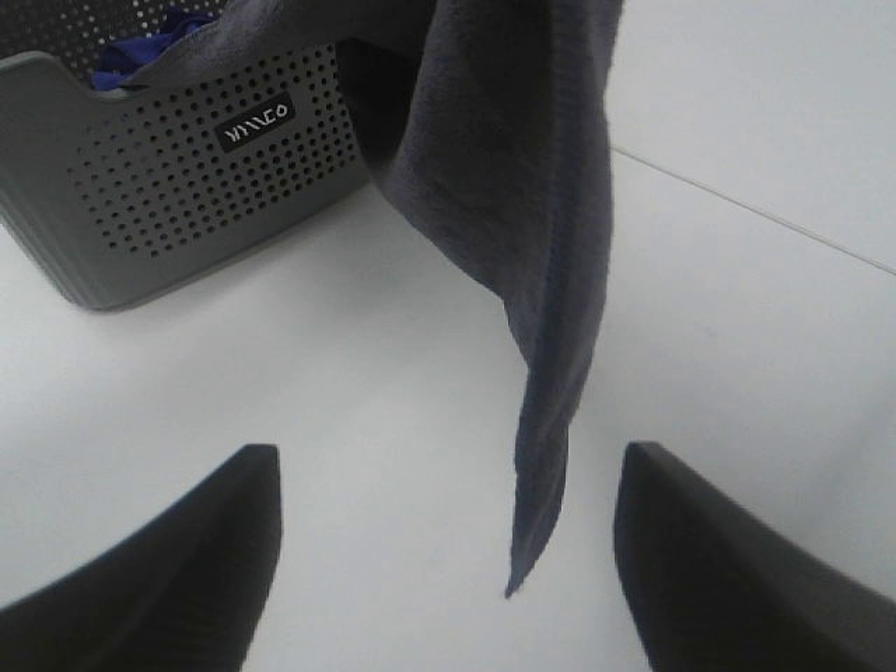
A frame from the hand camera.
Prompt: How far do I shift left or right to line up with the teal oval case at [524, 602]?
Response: not in the image

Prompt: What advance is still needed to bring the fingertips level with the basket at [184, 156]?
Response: ~14.1 inches

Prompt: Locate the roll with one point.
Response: not visible

